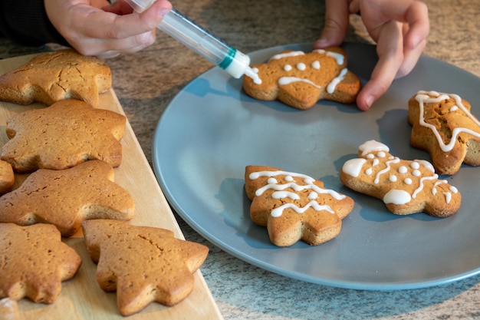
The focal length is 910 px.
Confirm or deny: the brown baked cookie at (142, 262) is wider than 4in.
no
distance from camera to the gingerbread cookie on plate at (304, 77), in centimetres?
70.4cm
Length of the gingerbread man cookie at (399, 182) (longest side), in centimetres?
8.2cm
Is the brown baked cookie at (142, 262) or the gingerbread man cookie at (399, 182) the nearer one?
the brown baked cookie
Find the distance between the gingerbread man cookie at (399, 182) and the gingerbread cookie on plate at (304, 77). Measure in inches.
5.3in
